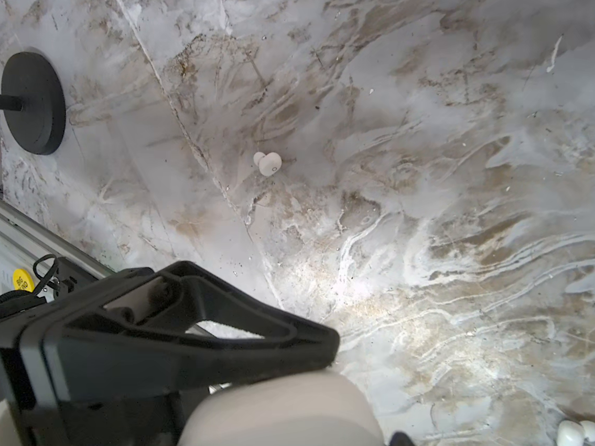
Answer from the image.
In this image, the depth of the table @ x=493, y=214 is roughly 10.0 inches.
Seen from the camera, of pixel x=101, y=261 and pixel x=568, y=95 the further one is pixel x=101, y=261.
In this photo, of pixel x=363, y=235 and pixel x=471, y=49, the one closer to the camera is pixel x=471, y=49.
Compared with pixel x=147, y=333, pixel x=377, y=257 is farther from the lens by 7.2 inches.
The z-distance from the camera to pixel x=338, y=323 is 12.4 inches.
